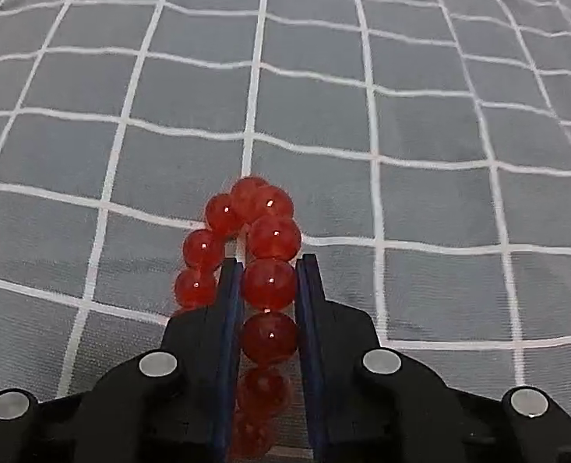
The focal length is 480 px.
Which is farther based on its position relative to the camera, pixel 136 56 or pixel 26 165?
pixel 136 56

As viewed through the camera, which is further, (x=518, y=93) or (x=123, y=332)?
(x=518, y=93)

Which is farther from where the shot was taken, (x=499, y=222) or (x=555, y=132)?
(x=555, y=132)

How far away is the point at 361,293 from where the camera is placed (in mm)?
158

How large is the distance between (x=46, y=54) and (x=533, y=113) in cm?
23.0

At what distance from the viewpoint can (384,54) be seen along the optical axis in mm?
209

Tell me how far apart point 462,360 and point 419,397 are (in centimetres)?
8.9

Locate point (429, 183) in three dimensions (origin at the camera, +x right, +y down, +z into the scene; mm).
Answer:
(56, -18, 179)

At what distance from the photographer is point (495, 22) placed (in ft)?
0.784

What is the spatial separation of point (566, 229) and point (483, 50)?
4.24 inches

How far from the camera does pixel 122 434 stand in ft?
0.201

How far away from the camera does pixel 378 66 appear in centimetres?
20.5

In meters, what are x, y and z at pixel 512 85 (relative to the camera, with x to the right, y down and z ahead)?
(0.113, -0.068, 0.210)

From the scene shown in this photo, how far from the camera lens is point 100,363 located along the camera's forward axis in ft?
0.441

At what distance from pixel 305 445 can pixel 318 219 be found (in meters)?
0.077

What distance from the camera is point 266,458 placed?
5.15 inches

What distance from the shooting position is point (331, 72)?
19.9cm

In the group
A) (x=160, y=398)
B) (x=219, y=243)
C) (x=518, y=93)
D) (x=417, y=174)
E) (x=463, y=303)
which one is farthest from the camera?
(x=518, y=93)

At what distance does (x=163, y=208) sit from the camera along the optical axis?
16.2cm

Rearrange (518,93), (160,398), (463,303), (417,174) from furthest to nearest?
1. (518,93)
2. (417,174)
3. (463,303)
4. (160,398)

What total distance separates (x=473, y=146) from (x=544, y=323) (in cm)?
7.9

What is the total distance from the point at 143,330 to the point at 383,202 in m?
0.095

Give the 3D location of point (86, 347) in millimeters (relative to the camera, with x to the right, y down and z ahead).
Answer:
(-60, 37, 136)
